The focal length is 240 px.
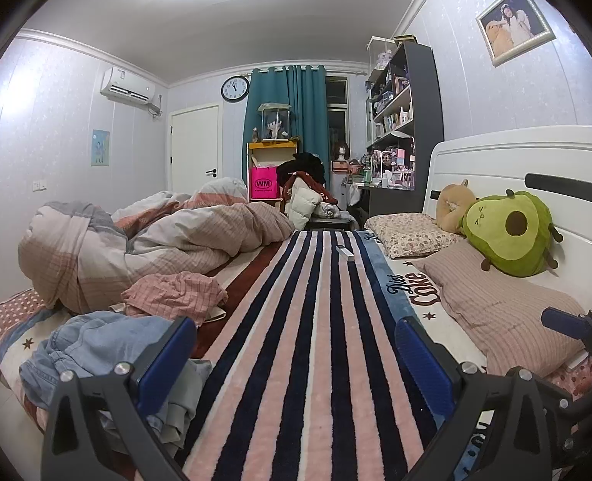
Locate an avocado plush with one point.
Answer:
(509,232)

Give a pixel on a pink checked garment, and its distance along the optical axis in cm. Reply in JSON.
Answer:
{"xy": [175, 293], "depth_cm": 49.0}

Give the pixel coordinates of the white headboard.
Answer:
(529, 159)

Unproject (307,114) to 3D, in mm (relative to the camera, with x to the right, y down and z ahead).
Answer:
(152, -1642, 2755)

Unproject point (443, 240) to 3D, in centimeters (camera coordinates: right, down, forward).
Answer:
(65.5, -0.3, 90.1)

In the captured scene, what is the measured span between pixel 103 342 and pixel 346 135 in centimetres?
326.0

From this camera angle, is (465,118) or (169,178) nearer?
(465,118)

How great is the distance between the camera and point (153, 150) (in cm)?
276.2

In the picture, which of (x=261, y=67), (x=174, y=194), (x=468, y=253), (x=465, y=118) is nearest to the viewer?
(x=468, y=253)

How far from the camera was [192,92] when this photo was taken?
9.237 ft

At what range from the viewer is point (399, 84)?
1574 millimetres

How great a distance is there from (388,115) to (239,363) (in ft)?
8.168

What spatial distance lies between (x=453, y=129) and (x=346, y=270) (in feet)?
4.214

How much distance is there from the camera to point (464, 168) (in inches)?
38.42

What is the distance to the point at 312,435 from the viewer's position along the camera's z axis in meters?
0.239

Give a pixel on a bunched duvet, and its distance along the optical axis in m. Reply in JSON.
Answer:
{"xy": [143, 243], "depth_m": 0.640}

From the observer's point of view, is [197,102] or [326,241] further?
[197,102]

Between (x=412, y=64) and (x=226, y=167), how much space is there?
104.09 inches

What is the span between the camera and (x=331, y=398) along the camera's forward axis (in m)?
0.307

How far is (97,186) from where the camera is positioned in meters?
1.809

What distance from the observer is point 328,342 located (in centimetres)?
45.9

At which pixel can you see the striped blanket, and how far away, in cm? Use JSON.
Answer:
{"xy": [298, 336], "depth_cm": 48.1}
